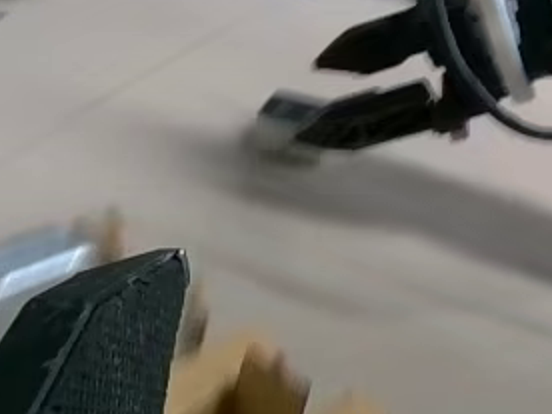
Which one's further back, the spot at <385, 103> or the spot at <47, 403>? spot at <385, 103>
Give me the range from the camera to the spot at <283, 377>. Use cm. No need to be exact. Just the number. 24
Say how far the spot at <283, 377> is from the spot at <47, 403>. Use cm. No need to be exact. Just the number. 18
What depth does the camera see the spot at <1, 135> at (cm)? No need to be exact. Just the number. 45
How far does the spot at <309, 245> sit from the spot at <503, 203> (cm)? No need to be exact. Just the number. 12
